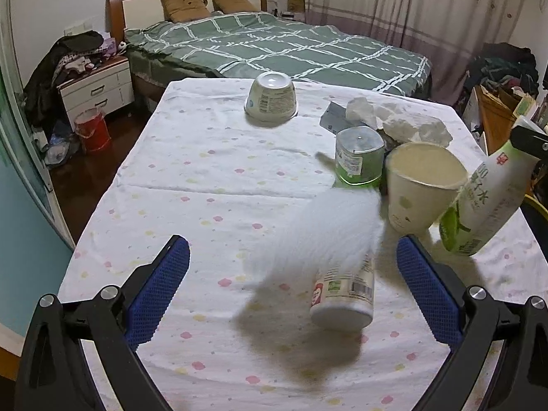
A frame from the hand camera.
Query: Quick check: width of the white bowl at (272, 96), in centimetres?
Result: Just about 7.9 cm.
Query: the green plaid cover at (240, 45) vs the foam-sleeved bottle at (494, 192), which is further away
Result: Farther: the green plaid cover
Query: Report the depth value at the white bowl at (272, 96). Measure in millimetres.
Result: It's 392 mm away.
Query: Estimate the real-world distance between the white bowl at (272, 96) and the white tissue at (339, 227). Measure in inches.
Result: Around 9.2 in, point to point.
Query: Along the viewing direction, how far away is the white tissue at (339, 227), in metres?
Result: It's about 0.258 m away.
